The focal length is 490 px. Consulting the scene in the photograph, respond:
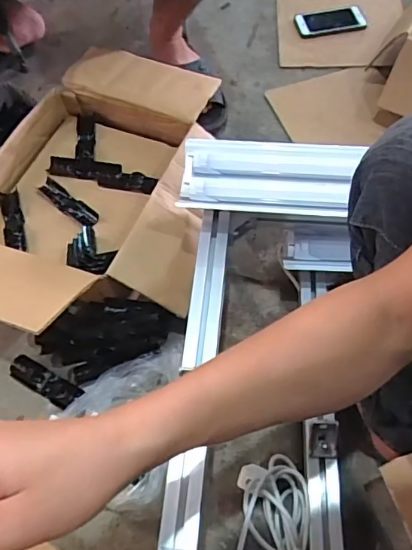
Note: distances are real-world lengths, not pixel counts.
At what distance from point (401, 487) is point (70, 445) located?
1.435 ft

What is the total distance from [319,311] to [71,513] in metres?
0.21

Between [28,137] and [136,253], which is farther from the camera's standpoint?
[28,137]

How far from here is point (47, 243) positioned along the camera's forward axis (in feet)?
2.63

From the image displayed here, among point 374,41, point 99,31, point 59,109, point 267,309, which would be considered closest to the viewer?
point 267,309

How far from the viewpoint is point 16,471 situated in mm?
267

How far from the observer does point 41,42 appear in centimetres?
119.8

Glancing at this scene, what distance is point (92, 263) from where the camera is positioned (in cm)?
75.8

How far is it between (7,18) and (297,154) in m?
0.79

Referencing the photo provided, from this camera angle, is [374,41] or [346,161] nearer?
[346,161]

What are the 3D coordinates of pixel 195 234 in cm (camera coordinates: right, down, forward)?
(-1.6, -6.5, 77.8)

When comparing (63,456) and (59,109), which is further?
(59,109)

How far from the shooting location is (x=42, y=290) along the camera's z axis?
2.171 feet

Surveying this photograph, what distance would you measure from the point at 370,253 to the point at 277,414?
185mm

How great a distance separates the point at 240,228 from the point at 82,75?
434 millimetres

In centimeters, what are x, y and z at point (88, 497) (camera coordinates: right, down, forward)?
(-6.3, 11.9, 27.6)

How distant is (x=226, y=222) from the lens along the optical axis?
2.330 feet

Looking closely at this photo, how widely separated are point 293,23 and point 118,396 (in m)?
0.93

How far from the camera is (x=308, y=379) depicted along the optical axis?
0.35 m

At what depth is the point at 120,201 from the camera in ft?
2.79

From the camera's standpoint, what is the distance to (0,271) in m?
0.69

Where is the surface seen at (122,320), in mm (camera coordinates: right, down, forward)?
(-124, 66, 748)

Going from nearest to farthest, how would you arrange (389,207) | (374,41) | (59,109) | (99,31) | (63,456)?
(63,456), (389,207), (59,109), (374,41), (99,31)
